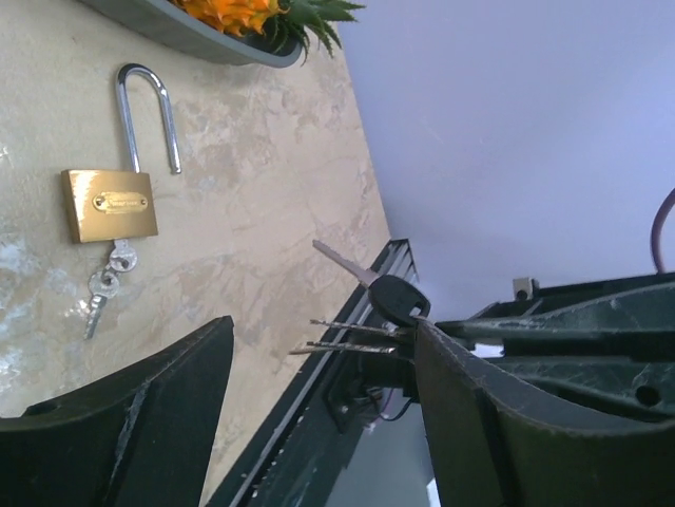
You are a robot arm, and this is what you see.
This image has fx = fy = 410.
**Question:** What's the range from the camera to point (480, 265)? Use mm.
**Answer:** 758mm.

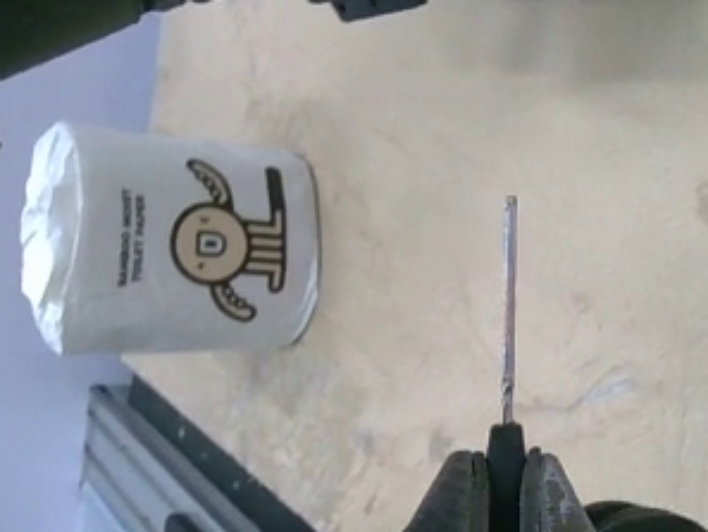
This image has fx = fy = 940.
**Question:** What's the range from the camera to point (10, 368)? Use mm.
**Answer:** 722mm.

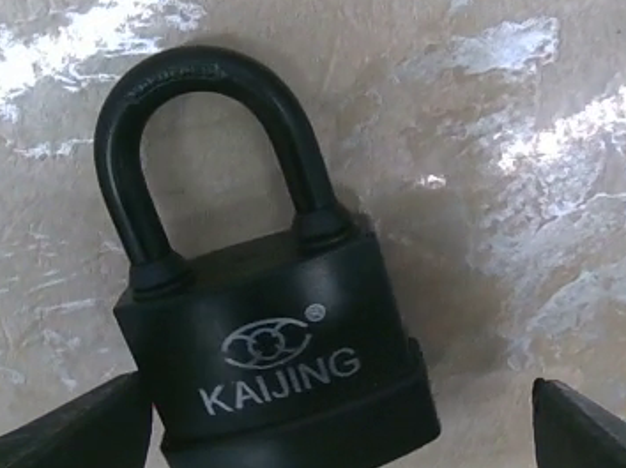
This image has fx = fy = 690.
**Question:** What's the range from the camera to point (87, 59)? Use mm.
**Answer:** 138mm.

